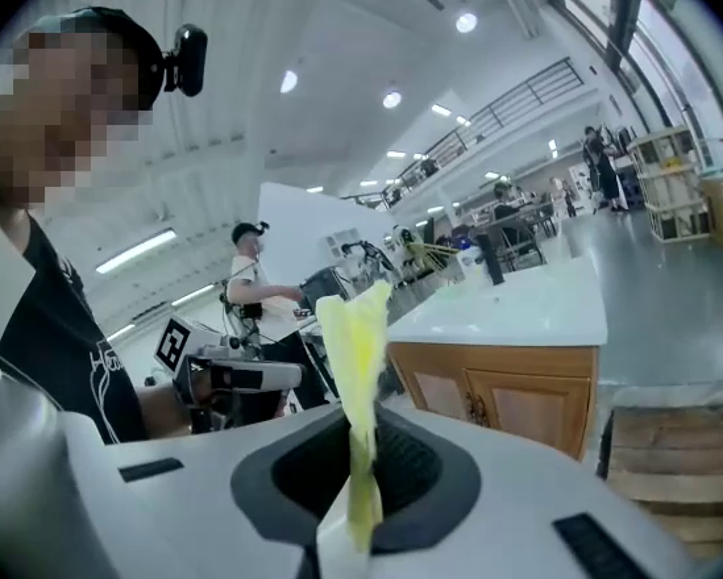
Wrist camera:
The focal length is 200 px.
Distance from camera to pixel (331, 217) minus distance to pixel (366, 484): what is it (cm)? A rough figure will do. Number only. 466
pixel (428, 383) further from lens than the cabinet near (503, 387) yes
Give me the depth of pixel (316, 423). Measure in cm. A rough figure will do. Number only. 7
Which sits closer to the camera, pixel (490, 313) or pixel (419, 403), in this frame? pixel (490, 313)
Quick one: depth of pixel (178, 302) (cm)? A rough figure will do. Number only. 393
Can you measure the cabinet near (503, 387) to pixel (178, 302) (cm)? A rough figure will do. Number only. 604
